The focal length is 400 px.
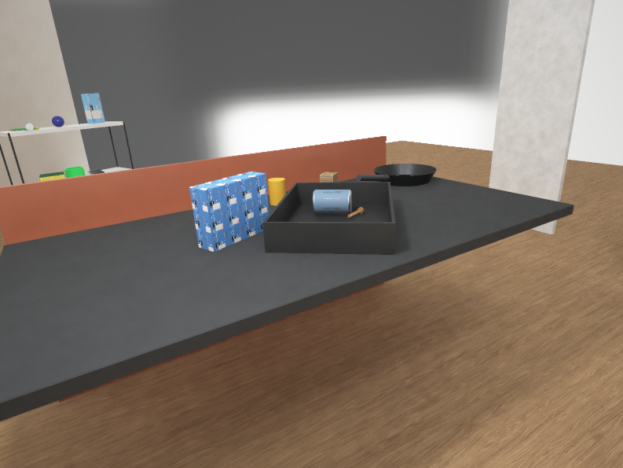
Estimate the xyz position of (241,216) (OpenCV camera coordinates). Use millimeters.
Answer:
(-178, -44, 1009)

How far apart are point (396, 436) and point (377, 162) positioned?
1.128m

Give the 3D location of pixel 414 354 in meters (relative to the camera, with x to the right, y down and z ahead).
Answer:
(0.393, 0.459, 1.519)

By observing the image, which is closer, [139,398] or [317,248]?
[317,248]

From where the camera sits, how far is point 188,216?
4.085 feet

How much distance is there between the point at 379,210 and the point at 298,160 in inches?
20.67

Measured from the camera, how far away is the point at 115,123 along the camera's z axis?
2.247 m

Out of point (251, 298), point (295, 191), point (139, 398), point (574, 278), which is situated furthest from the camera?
point (574, 278)

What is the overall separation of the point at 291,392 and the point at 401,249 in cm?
72.7

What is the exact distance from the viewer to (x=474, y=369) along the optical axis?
4.675 feet

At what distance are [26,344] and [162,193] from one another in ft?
2.604

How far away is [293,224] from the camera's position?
904 mm

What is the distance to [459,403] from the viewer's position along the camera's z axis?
4.197ft

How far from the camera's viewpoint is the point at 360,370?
1.446 metres

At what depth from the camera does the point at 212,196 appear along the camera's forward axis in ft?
3.035

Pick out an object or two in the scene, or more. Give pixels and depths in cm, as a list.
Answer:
- cylinder (276, 189): 129.5 cm
- can (331, 201): 113.9 cm
- pan (401, 171): 165.0 cm
- box (229, 209): 97.4 cm

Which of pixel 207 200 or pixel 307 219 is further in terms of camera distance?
pixel 307 219

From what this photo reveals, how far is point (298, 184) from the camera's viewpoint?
50.27 inches
